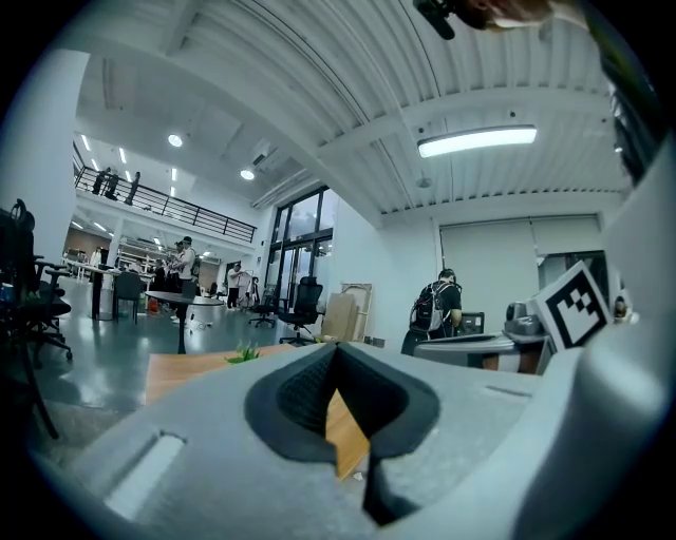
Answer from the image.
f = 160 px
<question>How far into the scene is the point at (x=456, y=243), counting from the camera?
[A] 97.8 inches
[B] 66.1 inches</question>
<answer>[A]</answer>
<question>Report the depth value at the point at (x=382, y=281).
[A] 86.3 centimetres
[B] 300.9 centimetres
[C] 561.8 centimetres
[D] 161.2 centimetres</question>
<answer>[B]</answer>
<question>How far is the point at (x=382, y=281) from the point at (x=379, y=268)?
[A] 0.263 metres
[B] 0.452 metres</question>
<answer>[A]</answer>
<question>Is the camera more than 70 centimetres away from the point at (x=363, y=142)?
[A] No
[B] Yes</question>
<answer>[B]</answer>
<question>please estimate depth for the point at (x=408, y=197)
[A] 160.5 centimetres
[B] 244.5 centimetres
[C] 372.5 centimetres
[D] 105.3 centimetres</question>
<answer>[B]</answer>
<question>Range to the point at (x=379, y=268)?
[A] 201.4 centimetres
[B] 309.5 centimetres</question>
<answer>[B]</answer>
